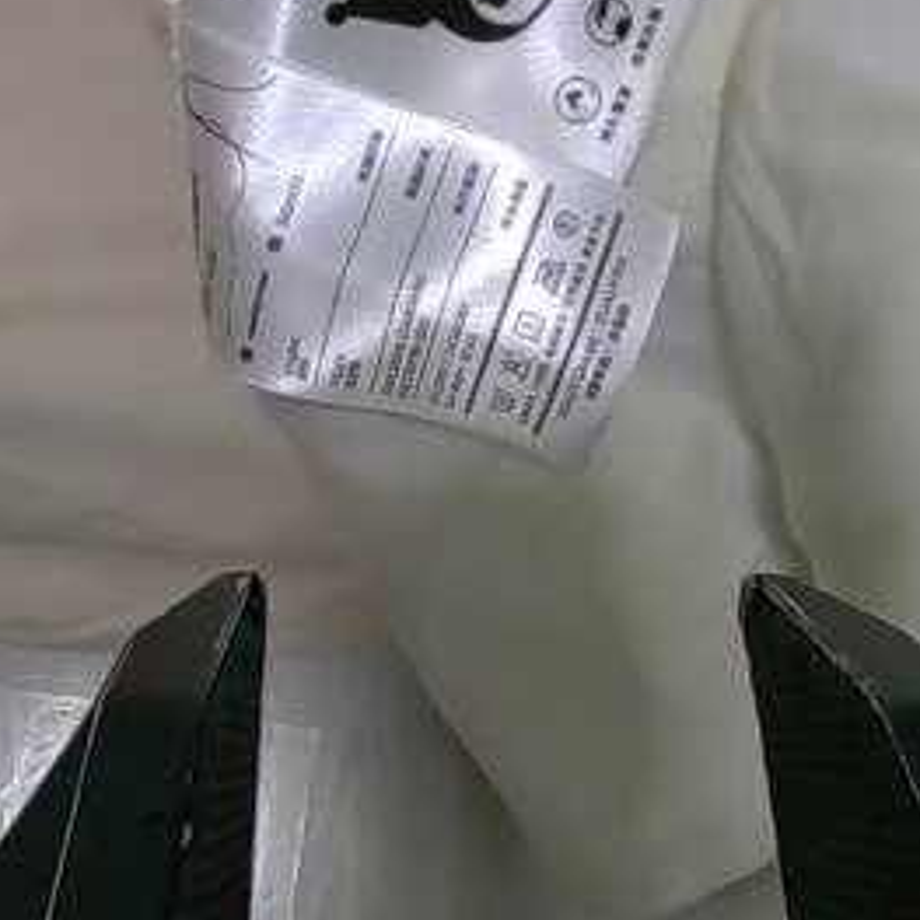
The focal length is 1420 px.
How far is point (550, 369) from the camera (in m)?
0.245
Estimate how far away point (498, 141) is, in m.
0.225
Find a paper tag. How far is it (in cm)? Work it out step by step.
Location: (400, 264)
Endpoints: (197, 196), (634, 357)
Size in the image = sqrt((634 - 197)**2 + (357 - 196)**2) = 466 px
Physical size ~ 7.9 cm
Depth = focal length * physical size / size in the image = 1420 * 7.9 / 466 = 24.1 cm
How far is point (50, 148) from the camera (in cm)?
32.5
